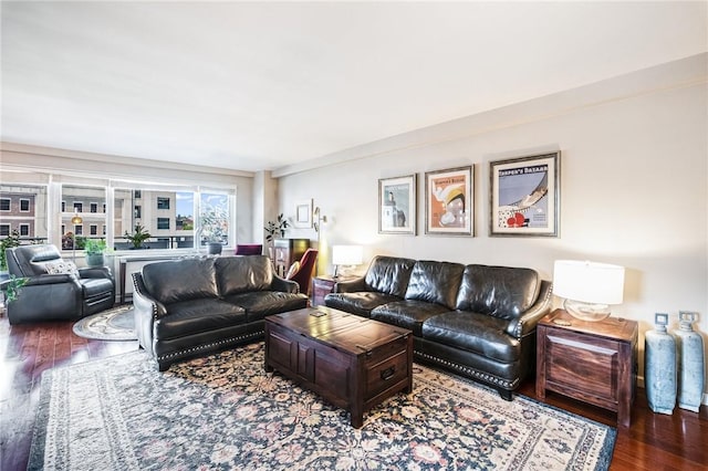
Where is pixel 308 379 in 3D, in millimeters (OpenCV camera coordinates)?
(-356, 1118, 2545)

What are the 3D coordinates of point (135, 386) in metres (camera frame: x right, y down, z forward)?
(-1.80, 1.25, 2.71)

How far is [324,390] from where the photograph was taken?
2400mm

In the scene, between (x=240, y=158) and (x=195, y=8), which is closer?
(x=195, y=8)

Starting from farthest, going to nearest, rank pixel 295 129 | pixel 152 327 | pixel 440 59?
pixel 295 129 → pixel 152 327 → pixel 440 59

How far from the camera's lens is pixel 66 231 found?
18.2 feet

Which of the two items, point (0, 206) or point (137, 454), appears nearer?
point (137, 454)

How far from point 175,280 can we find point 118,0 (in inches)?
109

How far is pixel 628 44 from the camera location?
2270 mm

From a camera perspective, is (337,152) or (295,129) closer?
(295,129)

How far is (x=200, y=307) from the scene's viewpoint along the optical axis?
3412 mm

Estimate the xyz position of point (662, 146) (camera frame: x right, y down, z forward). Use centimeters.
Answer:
(246, -71, 263)

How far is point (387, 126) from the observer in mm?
4145

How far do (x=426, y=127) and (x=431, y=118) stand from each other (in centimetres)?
31

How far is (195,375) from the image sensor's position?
2.91 m

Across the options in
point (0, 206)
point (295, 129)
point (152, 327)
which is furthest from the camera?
point (0, 206)

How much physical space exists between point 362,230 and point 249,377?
288 centimetres

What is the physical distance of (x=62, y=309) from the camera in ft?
14.8

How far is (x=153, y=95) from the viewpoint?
314 cm

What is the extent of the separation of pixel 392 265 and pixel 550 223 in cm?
188

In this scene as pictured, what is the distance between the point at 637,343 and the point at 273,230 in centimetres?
609

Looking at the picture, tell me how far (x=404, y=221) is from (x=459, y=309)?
1.53 m

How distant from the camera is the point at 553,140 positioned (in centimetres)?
321
